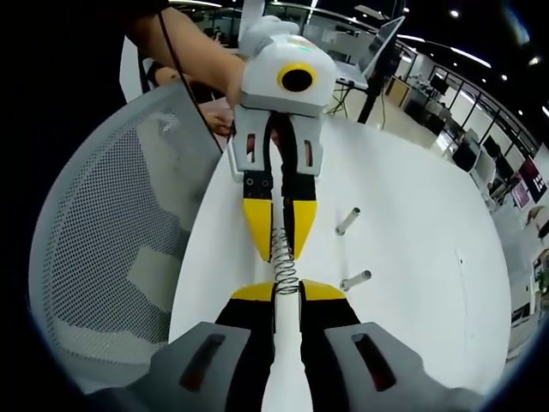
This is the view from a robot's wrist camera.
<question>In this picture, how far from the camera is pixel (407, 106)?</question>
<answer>Approximately 3401 mm</answer>
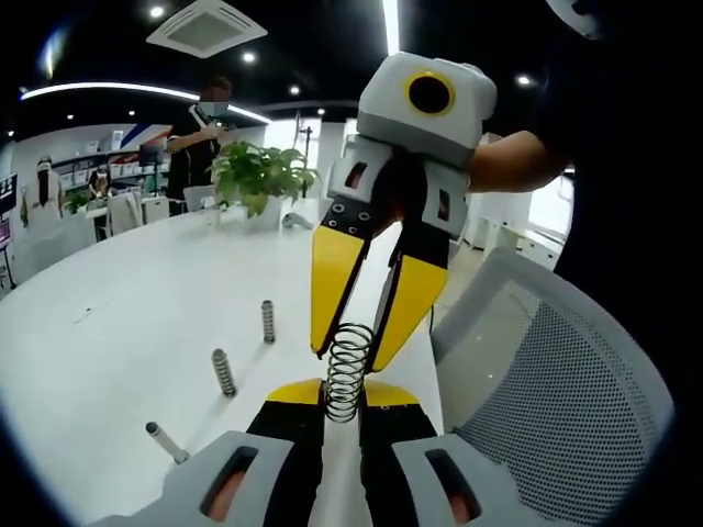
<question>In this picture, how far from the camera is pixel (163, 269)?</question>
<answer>Approximately 416 mm</answer>
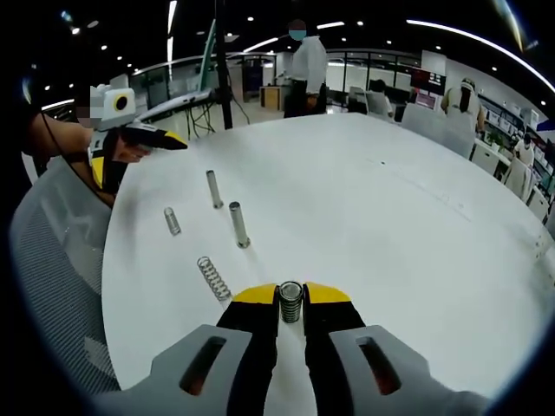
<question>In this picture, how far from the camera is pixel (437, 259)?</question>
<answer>Approximately 175 mm</answer>
